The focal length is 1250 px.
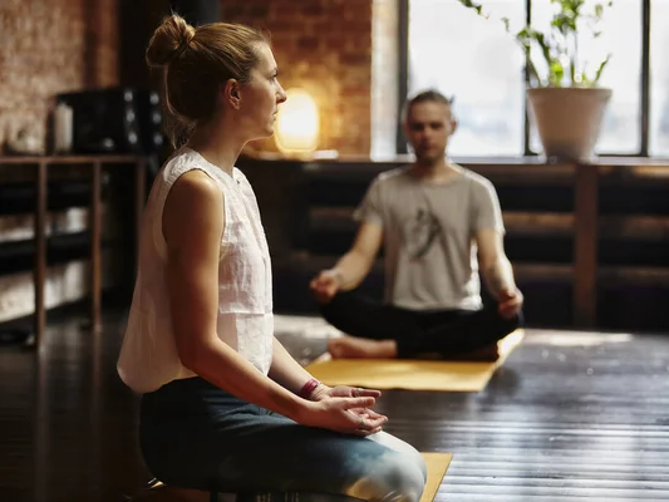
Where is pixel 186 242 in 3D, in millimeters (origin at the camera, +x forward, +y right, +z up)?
(1933, -230, 13)

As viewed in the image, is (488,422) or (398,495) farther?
(488,422)

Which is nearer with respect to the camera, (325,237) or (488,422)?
(488,422)

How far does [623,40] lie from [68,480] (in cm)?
471

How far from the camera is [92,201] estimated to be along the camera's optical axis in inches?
217

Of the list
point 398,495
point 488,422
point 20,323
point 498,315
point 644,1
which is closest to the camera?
point 398,495

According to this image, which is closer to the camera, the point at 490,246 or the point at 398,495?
the point at 398,495

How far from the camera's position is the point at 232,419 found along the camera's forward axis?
2027 mm

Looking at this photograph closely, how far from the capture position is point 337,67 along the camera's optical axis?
6.84 m

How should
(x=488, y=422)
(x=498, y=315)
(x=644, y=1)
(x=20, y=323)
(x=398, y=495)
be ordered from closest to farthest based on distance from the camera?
(x=398, y=495)
(x=488, y=422)
(x=498, y=315)
(x=20, y=323)
(x=644, y=1)

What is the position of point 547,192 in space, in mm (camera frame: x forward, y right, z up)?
(6208, 1062, 291)

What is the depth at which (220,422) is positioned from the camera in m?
2.02

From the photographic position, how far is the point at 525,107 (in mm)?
6879

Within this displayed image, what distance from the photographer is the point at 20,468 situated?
3041mm

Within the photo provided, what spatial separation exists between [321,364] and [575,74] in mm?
2480

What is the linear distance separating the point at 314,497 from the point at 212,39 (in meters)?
0.76

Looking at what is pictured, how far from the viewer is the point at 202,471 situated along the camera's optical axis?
2.02 meters

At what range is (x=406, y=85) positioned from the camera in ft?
23.4

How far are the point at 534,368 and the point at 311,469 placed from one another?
275cm

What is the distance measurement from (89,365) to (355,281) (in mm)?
1025

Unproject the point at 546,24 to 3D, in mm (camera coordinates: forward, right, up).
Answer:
(6805, 1158, 1236)

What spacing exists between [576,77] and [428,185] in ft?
6.13

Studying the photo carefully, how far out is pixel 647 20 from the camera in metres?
6.69
